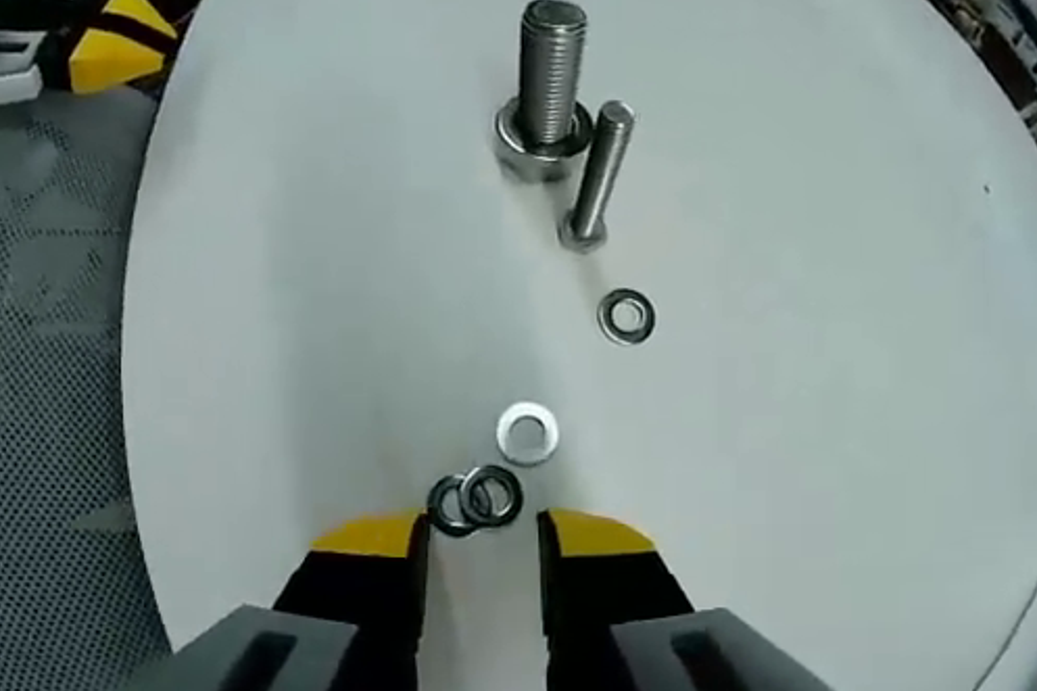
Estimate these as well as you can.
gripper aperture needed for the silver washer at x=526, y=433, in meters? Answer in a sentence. To fit around the silver washer at x=526, y=433, the fingers should spread 0.019 meters.
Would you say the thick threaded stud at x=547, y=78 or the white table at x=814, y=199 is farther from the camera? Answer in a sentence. Checking the thick threaded stud at x=547, y=78 against the white table at x=814, y=199, the farther from the camera turns out to be the white table.
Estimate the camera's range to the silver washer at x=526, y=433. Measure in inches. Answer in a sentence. The z-distance from the camera to the silver washer at x=526, y=433 is 5.2 inches.
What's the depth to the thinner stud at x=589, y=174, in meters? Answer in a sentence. From where the picture was taken, the thinner stud at x=589, y=174 is about 0.117 meters away.
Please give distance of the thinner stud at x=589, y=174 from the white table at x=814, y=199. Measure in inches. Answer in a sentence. As the crow flies, the thinner stud at x=589, y=174 to the white table at x=814, y=199 is 5.2 inches.
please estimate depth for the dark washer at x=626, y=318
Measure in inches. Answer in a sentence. The dark washer at x=626, y=318 has a depth from the camera of 5.5 inches.
